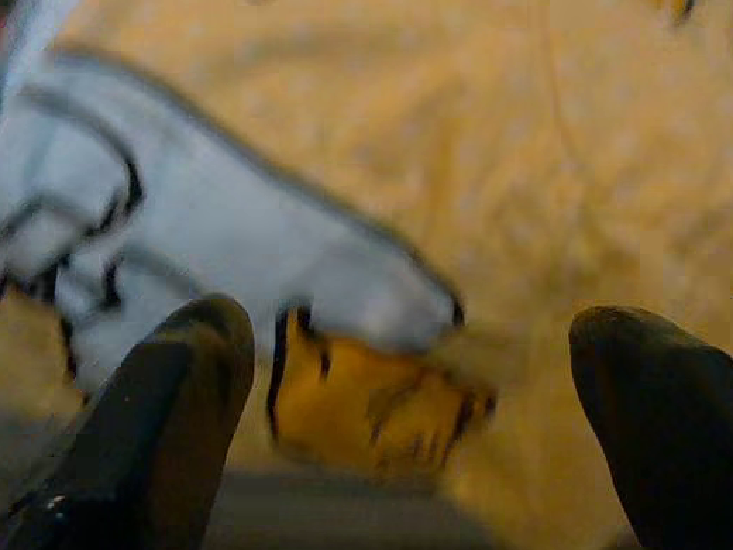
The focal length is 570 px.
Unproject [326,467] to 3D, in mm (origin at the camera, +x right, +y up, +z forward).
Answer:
(-24, -116, 345)

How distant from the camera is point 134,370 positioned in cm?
7.2

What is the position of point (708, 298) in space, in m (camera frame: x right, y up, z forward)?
(0.168, -0.012, 0.279)

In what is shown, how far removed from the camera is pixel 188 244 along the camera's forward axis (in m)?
0.270

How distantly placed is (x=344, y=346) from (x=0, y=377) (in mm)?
167

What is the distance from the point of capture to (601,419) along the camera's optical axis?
9.6 cm

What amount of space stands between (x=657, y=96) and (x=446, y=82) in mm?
103

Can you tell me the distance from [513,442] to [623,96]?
0.206 metres

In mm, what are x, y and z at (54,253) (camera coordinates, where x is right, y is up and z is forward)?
(-143, 10, 262)

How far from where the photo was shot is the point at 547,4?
286 mm

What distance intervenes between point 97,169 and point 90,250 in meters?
0.037

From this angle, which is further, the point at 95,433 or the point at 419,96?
the point at 419,96

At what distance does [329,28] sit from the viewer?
28.0cm

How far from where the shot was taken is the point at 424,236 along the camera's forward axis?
27.6cm

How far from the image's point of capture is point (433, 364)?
12.01 inches

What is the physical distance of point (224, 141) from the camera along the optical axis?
27.1 centimetres

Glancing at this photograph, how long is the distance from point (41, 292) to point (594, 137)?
268mm

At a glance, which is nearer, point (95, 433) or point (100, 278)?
point (95, 433)

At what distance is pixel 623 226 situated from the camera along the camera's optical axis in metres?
0.272

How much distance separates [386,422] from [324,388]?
0.157 ft
